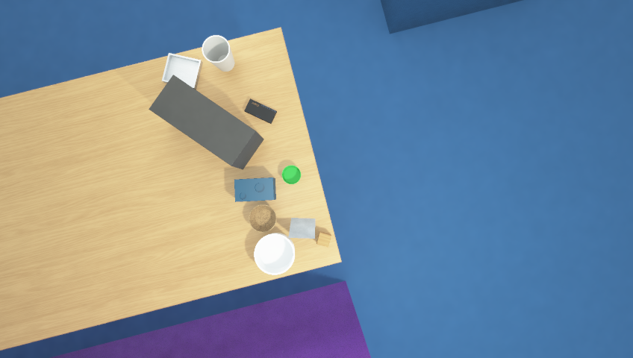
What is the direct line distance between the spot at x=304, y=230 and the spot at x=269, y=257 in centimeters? Around 15 centimeters
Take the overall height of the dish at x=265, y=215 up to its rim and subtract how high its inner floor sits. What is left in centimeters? Around 3 centimeters
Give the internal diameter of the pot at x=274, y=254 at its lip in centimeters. Around 10 centimeters
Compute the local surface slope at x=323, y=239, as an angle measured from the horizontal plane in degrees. Around 0°
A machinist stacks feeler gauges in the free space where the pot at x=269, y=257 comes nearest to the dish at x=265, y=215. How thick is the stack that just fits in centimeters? Around 1 centimeter
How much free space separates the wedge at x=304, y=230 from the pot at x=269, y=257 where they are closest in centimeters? Around 1 centimeter
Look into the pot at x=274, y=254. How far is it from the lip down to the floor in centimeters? Around 5 centimeters
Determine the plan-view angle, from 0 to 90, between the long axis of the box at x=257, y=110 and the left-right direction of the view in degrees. Around 25°
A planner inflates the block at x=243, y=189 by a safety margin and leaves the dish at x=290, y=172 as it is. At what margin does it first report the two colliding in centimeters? Around 2 centimeters
